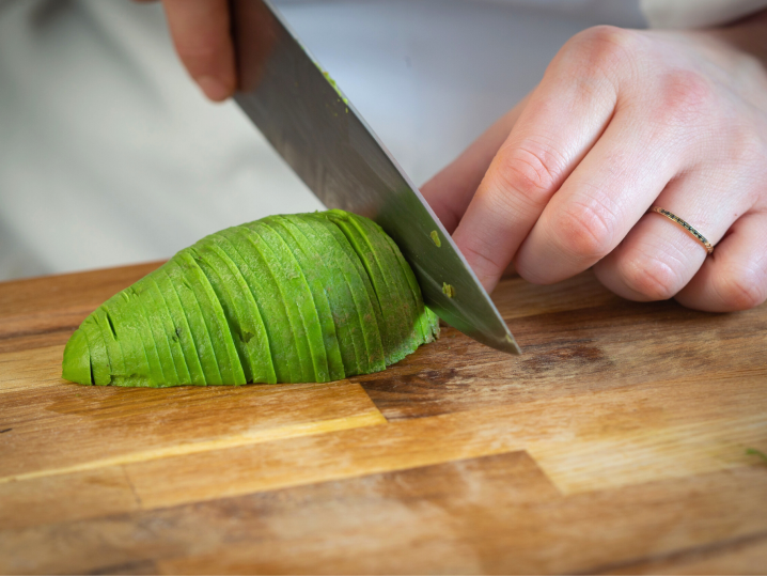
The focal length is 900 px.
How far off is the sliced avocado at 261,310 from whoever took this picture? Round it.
Estimated at 22 centimeters.
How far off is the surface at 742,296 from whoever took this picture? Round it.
Estimated at 24 centimeters.
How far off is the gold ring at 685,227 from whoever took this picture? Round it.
Estimated at 24 centimeters.
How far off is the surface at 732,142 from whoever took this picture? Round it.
Estimated at 24 centimeters.
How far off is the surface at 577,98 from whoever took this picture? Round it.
Estimated at 24 centimeters.
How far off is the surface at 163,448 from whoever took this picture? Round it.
Estimated at 20 centimeters.
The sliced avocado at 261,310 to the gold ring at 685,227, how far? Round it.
About 11 centimeters apart.
